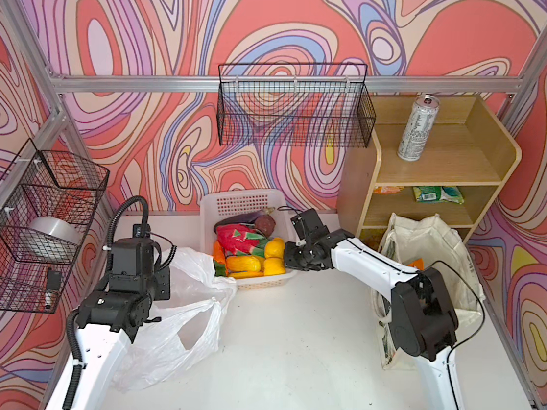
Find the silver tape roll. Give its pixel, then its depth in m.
(58, 227), 0.749 m
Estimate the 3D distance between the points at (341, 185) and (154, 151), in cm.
61.0
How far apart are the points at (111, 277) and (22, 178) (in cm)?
40.0
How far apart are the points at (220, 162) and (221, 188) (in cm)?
10.6
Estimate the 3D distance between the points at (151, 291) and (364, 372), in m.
0.568
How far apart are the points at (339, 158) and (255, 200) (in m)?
0.298
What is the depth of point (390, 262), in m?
0.652
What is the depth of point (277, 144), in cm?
110.8
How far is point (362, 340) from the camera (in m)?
0.937
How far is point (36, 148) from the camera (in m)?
0.826
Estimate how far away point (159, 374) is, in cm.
70.6
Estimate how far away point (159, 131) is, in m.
1.053
